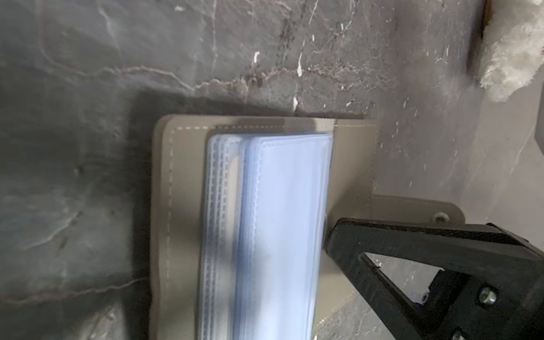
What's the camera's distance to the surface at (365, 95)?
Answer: About 20.2 centimeters
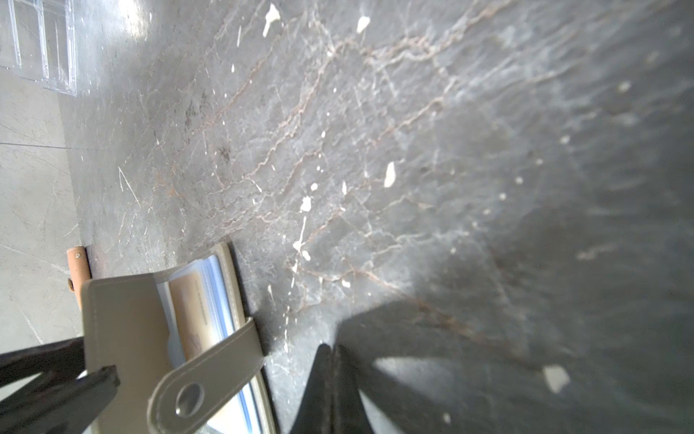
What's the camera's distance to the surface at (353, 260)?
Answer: About 8.8 centimeters
